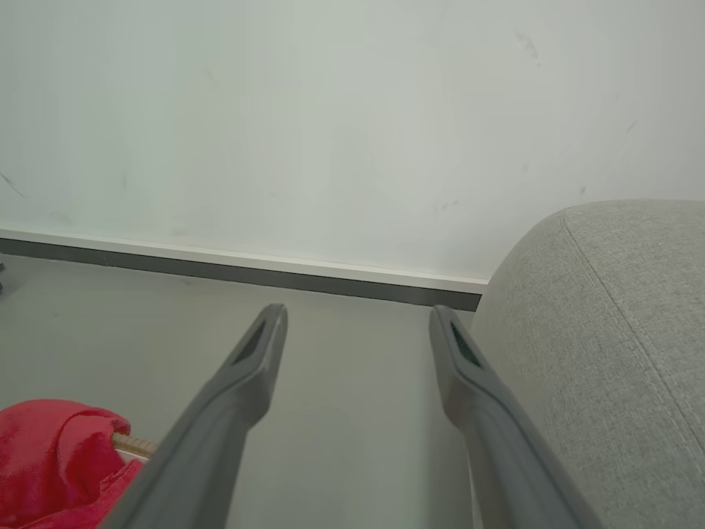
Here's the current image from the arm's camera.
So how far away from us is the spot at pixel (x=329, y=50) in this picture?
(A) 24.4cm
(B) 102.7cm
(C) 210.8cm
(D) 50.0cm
(D) 50.0cm
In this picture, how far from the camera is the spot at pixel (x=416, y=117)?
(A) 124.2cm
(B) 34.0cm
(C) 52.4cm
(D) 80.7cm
(C) 52.4cm
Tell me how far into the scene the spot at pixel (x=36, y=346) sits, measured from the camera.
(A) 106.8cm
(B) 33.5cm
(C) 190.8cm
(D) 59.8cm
(D) 59.8cm
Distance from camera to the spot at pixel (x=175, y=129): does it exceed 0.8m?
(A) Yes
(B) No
(B) No
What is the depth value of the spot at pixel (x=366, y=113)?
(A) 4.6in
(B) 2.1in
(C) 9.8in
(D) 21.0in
(D) 21.0in
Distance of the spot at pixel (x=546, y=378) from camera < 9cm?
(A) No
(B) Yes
(A) No
